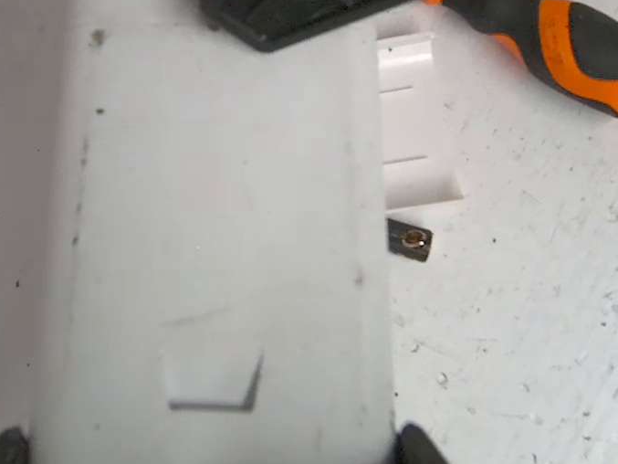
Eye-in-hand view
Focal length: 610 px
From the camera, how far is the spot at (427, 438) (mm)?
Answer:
about 99 mm
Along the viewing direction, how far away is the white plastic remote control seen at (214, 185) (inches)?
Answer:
about 3.7 in
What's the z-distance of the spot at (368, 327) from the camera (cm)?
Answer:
about 9.5 cm
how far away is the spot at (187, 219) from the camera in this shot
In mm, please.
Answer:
about 92 mm
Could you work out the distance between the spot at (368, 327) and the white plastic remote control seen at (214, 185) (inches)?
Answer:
about 1.1 in
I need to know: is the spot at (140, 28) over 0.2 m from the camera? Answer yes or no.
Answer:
no
